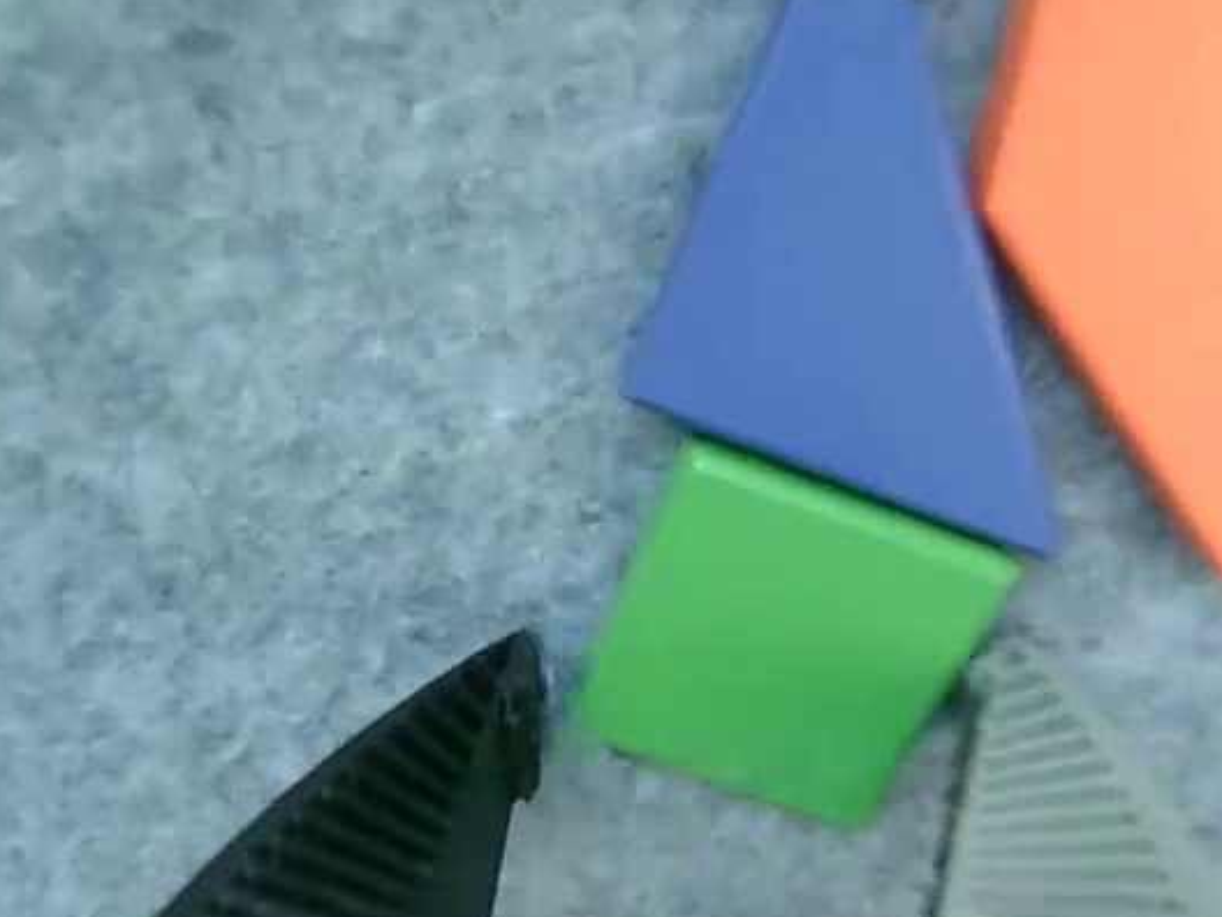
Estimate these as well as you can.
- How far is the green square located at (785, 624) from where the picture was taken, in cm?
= 10.0
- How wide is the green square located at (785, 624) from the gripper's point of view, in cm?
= 3.3
